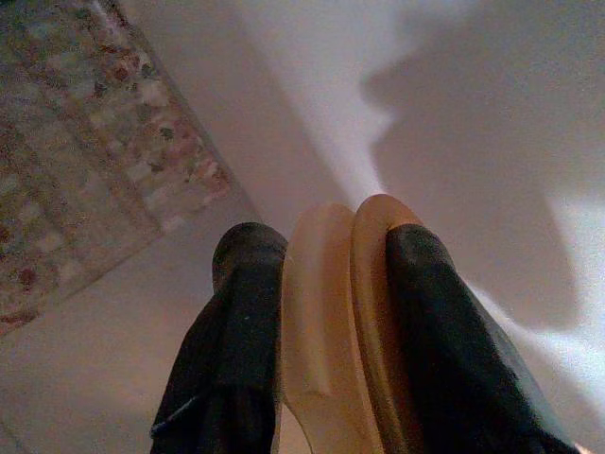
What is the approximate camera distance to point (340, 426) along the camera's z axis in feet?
0.197

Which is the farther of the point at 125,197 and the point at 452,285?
the point at 125,197

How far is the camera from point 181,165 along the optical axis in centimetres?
67.7

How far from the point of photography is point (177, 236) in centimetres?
67.2

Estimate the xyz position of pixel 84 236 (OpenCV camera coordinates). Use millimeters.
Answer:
(-359, 18, 623)

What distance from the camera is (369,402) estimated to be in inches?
2.45

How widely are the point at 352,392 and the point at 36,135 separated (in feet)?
2.342

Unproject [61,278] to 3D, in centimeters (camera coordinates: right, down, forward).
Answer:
(-38.9, 8.4, 61.1)

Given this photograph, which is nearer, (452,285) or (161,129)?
(452,285)

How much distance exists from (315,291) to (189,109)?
67.3cm

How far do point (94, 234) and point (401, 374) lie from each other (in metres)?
0.671

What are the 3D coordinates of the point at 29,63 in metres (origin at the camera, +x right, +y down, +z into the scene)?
(-0.434, -0.255, 0.604)

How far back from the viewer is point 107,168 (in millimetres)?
637

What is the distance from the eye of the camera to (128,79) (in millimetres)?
650

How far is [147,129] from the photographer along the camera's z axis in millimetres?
660

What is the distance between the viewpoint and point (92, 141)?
630 mm

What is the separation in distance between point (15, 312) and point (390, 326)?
2.314 feet

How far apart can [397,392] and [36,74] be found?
750 millimetres

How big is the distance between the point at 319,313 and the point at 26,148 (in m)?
0.702

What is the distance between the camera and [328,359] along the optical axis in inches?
2.52

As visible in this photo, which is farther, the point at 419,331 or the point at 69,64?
the point at 69,64
